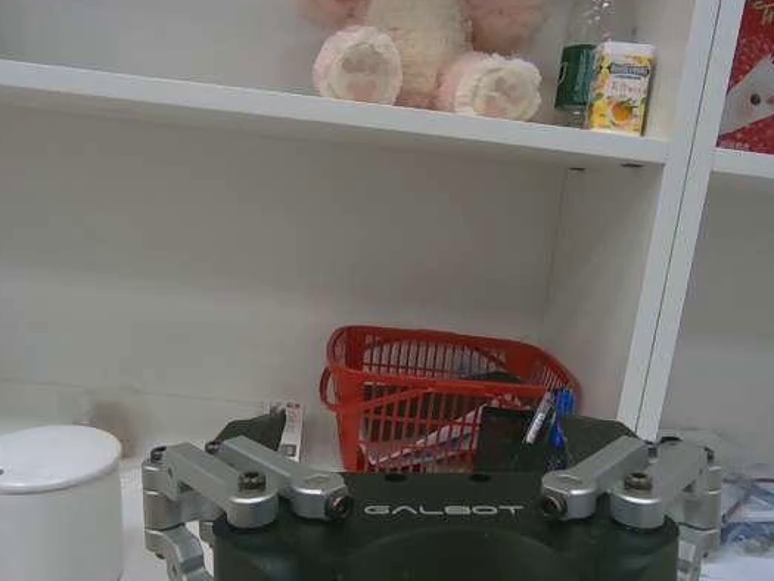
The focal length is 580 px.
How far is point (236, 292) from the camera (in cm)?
70.0
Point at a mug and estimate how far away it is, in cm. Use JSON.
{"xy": [43, 528], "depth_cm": 33.8}
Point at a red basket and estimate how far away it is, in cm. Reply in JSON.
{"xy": [410, 400], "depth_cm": 54.2}
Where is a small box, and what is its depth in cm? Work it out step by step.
Pixel: (624, 65)
Edges: (592, 84), (649, 90)
Apparent span = √((649 - 592)² + (90 - 84)²) = 57 px
Actual span ≈ 4.7 cm
Depth = focal length × actual span / apparent span = 580 × 4.7 / 57 = 47.8 cm
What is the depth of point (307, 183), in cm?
67.9
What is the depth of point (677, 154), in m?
0.451
